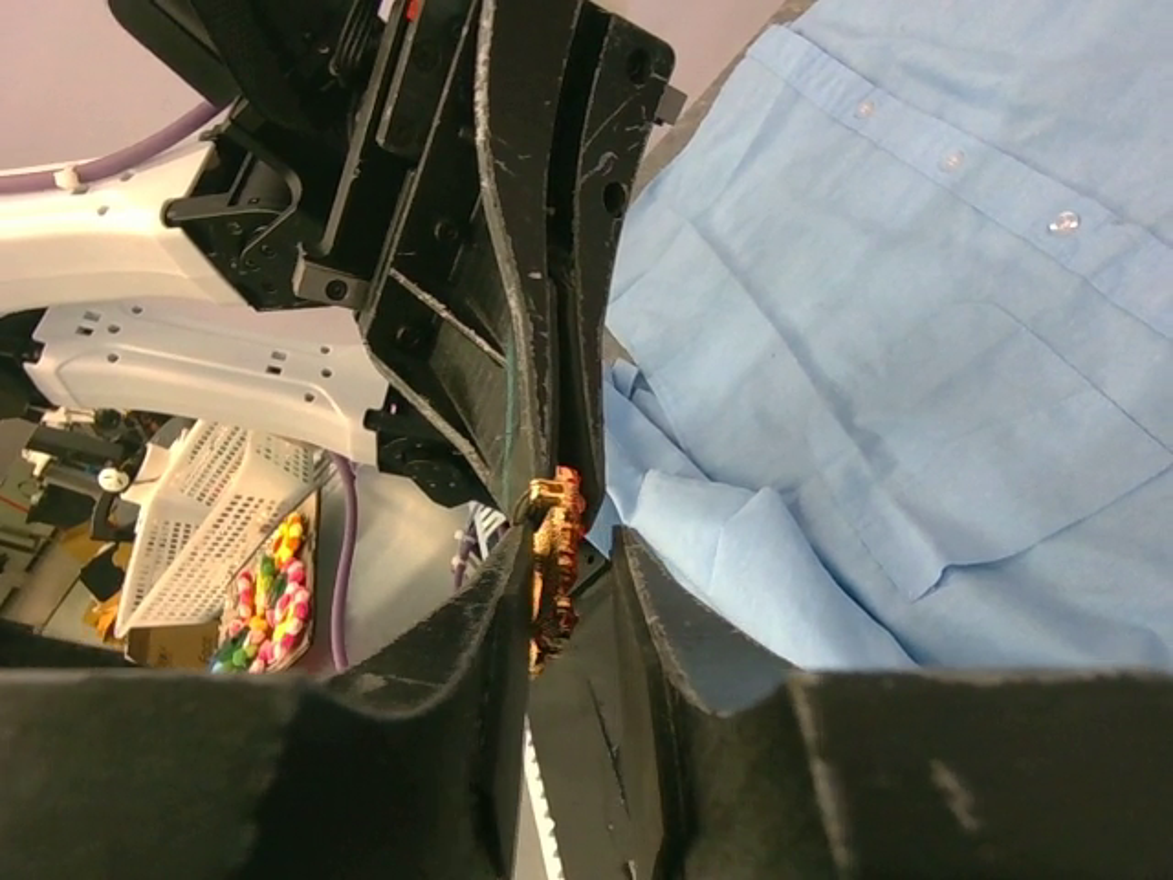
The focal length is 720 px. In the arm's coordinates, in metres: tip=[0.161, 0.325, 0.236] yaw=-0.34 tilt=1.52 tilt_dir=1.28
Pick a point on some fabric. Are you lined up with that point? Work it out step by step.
Fabric: at (889, 417)
Going straight down, the gripper lands at: (573, 542)
Offset right in the image ≈ 0.014 m
Offset up in the image ≈ 0.147 m
Image right, in the arm's axes = (cos(yaw), sin(yaw)) = (cos(-0.34), sin(-0.34)) = (0.943, -0.333)
Image up, in the arm's axes = (-sin(yaw), cos(yaw)) = (0.333, 0.943)
Move = offset right × image right + offset up × image up = 0.014 × (0.943, -0.333) + 0.147 × (0.333, 0.943) = (0.062, 0.134) m
New position = tip + move = (0.161, 0.325) + (0.062, 0.134) = (0.223, 0.459) m
Distance to move = √(0.062² + 0.134²) = 0.148 m
Lined up (within 0.02 m)? 0.148 ≥ 0.02, so no
